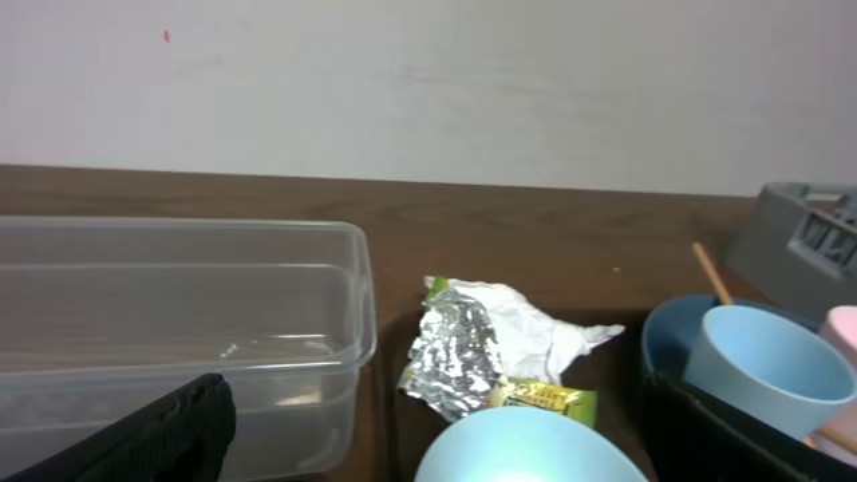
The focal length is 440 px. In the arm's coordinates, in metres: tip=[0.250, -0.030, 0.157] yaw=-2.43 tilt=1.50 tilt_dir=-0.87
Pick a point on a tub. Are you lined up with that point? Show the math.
Tub: pixel (174, 308)
Where the gripper would land, going straight down: below the image
Gap right in the image ≈ -0.166 m
Gap up in the image ≈ 0.178 m
Image right, in the arm's axes = (cos(yaw), sin(yaw)) = (cos(-2.43), sin(-2.43)) = (-0.757, -0.653)
Image up, in the arm's axes = (-sin(yaw), cos(yaw)) = (0.653, -0.757)
Move = gap right × image right + gap up × image up = -0.166 × (-0.757, -0.653) + 0.178 × (0.653, -0.757) = (0.242, -0.026) m
Target = tip + move = (0.250, -0.030) + (0.242, -0.026) = (0.492, -0.056) m
Distance to move = √(0.242² + (-0.026)²) = 0.243 m
Lined up (within 0.02 m)? 0.243 ≥ 0.02, so no
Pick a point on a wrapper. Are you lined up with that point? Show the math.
Wrapper: pixel (468, 340)
Where the gripper would land, going straight down: below the image
Gap right in the image ≈ 0.045 m
Gap up in the image ≈ 0.167 m
Image right, in the arm's axes = (cos(yaw), sin(yaw)) = (cos(-2.43), sin(-2.43)) = (-0.757, -0.653)
Image up, in the arm's axes = (-sin(yaw), cos(yaw)) = (0.653, -0.757)
Move = gap right × image right + gap up × image up = 0.045 × (-0.757, -0.653) + 0.167 × (0.653, -0.757) = (0.075, -0.156) m
Target = tip + move = (0.250, -0.030) + (0.075, -0.156) = (0.325, -0.186) m
Distance to move = √(0.075² + (-0.156)²) = 0.173 m
Lined up (within 0.02 m)? 0.173 ≥ 0.02, so no
